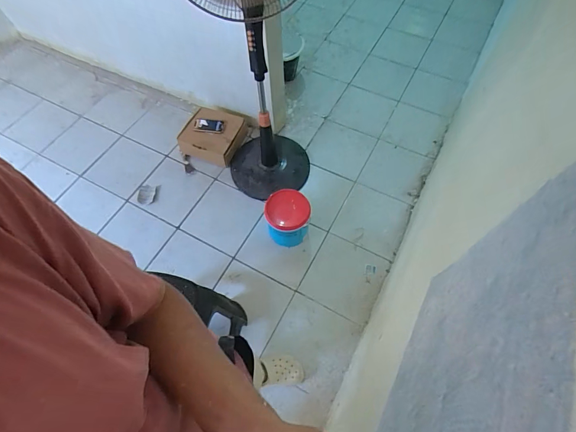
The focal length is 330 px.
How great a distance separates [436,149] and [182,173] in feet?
4.003

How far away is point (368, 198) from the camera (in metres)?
1.544

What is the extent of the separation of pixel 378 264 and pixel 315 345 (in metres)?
0.413

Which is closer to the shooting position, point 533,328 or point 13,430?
point 13,430

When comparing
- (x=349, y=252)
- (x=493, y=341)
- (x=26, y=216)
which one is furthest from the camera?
(x=349, y=252)

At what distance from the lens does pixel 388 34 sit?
6.310ft

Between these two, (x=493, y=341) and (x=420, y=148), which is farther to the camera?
(x=420, y=148)

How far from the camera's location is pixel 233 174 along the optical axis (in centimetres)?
155.7

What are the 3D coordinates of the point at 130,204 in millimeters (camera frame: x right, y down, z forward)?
(-707, -52, 1508)

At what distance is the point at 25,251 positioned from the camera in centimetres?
19.4

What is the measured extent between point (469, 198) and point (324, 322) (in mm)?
802

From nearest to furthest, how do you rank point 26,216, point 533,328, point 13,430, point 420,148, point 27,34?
point 13,430 < point 26,216 < point 533,328 < point 420,148 < point 27,34

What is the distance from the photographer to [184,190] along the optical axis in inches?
60.26

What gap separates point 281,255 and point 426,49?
149.7cm

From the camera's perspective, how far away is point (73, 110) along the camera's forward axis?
1.675m

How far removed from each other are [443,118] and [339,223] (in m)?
0.769

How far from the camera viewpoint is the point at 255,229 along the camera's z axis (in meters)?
1.446

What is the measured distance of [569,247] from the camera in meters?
0.223

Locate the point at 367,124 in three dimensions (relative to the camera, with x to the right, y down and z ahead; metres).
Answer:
(0.402, -0.462, 1.693)

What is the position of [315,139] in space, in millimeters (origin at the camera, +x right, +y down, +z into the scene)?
(137, -378, 1665)

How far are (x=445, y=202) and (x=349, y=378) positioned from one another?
833 mm

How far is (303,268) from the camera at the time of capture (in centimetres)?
139.0

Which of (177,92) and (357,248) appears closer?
(357,248)
